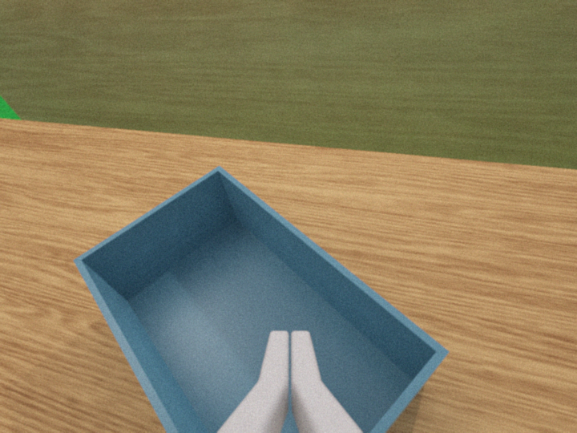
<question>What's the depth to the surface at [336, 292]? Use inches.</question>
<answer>9.0 inches</answer>
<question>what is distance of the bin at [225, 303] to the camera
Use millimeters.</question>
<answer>266 millimeters</answer>
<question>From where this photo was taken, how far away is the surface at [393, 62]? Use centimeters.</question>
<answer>57.3 centimeters</answer>
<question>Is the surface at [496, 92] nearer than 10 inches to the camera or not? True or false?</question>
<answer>false</answer>
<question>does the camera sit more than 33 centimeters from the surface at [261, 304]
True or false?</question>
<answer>false</answer>
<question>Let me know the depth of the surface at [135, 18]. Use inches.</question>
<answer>25.3 inches</answer>
